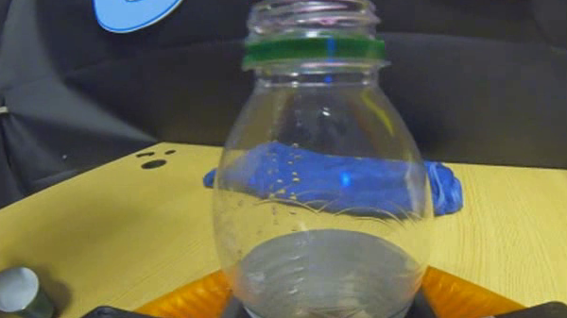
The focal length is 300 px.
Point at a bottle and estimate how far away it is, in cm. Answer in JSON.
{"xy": [321, 201], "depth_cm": 7.8}
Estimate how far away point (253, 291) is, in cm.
9.0
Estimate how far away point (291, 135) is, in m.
0.078
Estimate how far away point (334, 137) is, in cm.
7.8
